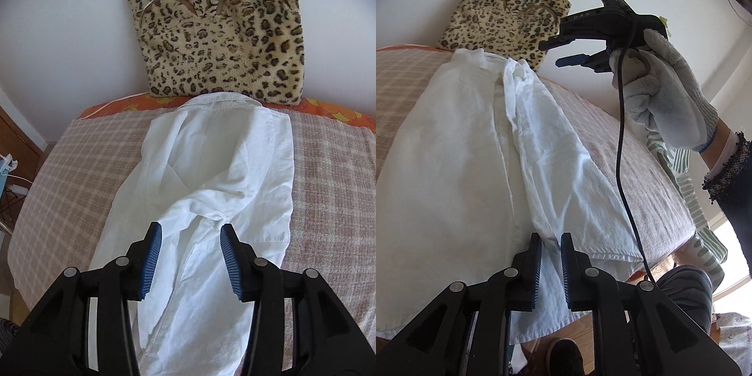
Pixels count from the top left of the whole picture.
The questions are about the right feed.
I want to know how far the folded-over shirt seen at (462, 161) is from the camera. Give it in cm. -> 12.3 cm.
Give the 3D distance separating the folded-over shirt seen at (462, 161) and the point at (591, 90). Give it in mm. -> 745 mm.
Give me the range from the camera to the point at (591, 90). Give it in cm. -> 70.9 cm.
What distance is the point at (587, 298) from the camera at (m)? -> 0.063 m.
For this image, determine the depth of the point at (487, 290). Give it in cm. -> 5.9 cm.
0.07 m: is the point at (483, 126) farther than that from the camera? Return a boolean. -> True
